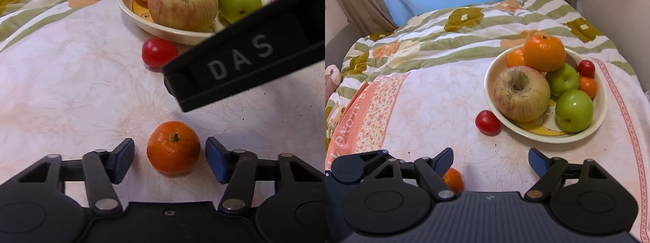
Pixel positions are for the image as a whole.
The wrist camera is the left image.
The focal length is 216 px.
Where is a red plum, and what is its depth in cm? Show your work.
Position in the image: (159, 52)
Opposite edges: (143, 61), (169, 42)
Apparent size = √((169 − 143)² + (61 − 42)²) = 32 px
Physical size ≈ 3.2 cm
Distance = focal length × physical size ÷ apparent size = 216 × 3.2 ÷ 32 = 21.6 cm
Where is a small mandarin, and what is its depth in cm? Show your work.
Position in the image: (173, 147)
Opposite edges: (161, 173), (186, 125)
Apparent size = √((186 − 161)² + (173 − 125)²) = 54 px
Physical size ≈ 3.9 cm
Distance = focal length × physical size ÷ apparent size = 216 × 3.9 ÷ 54 = 15.6 cm
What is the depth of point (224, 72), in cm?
7.7
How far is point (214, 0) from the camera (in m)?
0.199
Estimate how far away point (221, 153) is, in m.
0.112
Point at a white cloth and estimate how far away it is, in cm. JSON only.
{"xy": [58, 81], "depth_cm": 20.3}
